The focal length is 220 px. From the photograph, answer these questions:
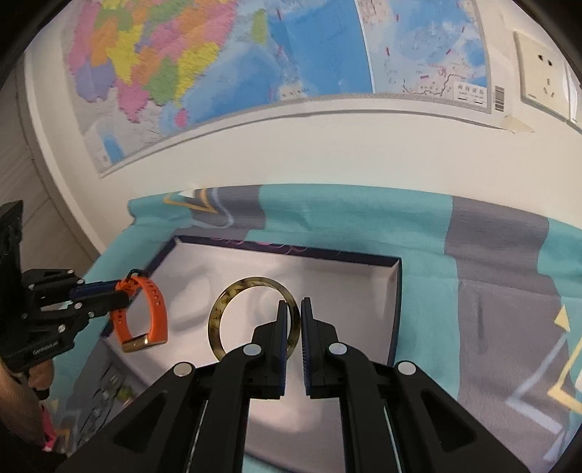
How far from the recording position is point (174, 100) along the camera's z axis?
9.86 inches

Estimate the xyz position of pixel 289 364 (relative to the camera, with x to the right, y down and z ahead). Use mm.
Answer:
(-2, 92, 167)

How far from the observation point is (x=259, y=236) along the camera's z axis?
0.938 ft

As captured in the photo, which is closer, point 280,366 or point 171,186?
point 280,366

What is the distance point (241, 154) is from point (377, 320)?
27.0 cm

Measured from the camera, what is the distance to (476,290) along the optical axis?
15.9cm

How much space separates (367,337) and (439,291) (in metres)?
0.08

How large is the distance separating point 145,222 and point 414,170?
539 mm

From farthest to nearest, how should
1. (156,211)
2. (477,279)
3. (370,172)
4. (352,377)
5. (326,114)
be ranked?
(156,211)
(370,172)
(326,114)
(477,279)
(352,377)

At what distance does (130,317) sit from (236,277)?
0.528 ft

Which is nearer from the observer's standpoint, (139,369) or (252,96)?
(139,369)

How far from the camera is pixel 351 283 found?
20.9cm

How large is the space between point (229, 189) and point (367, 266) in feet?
0.79

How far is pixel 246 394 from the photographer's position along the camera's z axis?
0.06 meters

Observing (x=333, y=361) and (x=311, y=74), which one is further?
(x=311, y=74)

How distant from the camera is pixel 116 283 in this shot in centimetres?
15.0

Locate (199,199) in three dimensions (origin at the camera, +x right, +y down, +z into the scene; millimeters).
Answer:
(-163, -91, 359)

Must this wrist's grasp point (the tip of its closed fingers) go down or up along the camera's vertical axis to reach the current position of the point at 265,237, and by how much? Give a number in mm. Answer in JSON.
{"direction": "up", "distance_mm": 55}

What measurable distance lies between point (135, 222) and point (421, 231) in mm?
611

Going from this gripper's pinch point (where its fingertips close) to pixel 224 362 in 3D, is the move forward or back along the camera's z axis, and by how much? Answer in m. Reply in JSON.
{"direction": "back", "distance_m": 0.060}

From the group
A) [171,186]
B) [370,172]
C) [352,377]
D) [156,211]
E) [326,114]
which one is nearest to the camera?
[352,377]

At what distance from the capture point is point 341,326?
7.16 inches

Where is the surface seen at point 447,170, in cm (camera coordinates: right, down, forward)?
(17.6, -9.2, 19.7)

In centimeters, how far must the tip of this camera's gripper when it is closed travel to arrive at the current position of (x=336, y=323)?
7.1

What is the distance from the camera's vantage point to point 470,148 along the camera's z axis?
0.17m

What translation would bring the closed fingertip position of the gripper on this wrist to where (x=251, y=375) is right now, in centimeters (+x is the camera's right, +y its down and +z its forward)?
(-1.5, 0.7, -6.0)

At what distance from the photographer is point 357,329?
6.94 inches
